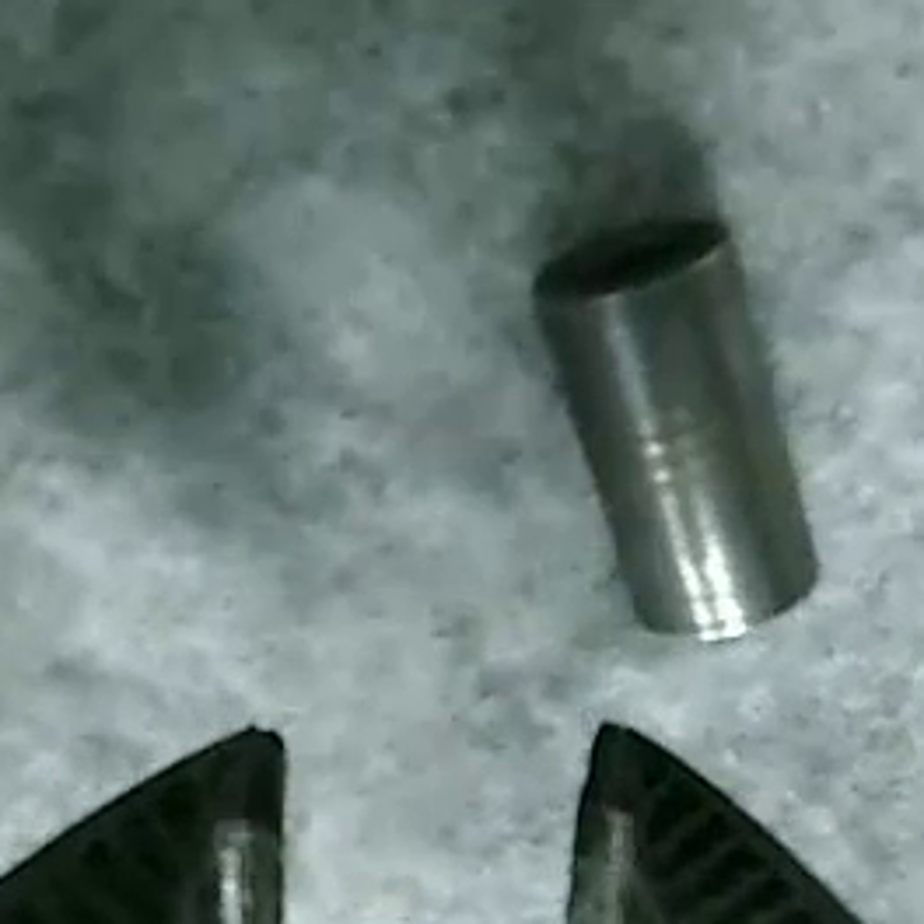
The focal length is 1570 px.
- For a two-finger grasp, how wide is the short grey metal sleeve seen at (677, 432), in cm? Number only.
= 1.7
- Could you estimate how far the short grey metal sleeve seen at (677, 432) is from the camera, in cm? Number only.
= 13.5
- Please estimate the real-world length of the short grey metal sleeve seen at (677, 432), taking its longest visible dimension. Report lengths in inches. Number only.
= 1.5
